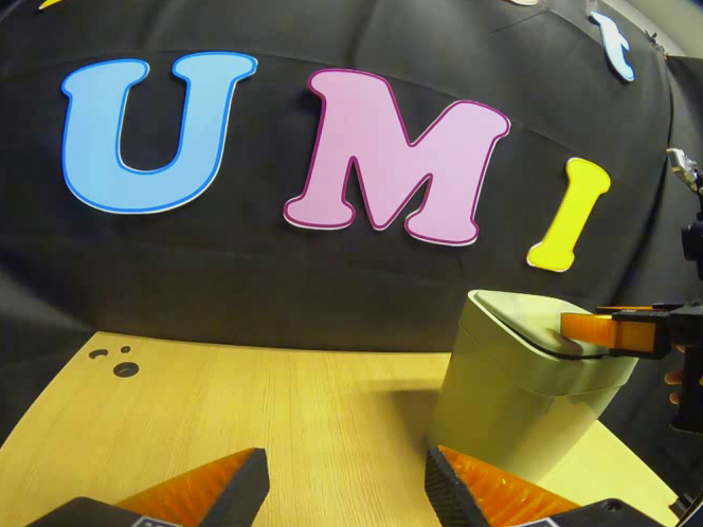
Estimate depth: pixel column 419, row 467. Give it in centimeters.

40.6 centimeters

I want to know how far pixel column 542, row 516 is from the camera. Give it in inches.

2.5 inches

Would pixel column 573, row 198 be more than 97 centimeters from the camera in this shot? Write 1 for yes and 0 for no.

0

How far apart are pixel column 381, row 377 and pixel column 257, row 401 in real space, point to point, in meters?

0.251 meters

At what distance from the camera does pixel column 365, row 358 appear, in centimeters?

69.5 centimeters

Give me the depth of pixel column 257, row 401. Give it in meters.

0.505 meters

